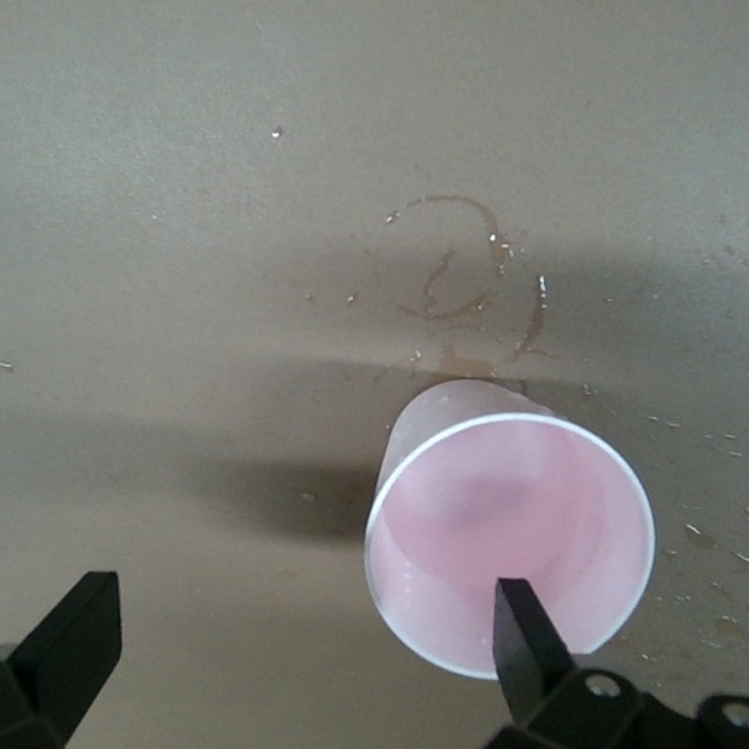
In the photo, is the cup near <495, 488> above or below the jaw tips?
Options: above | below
above
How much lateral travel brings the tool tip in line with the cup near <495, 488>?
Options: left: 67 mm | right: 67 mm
right: 67 mm
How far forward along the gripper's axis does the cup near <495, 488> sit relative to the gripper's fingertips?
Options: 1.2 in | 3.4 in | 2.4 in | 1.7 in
3.4 in
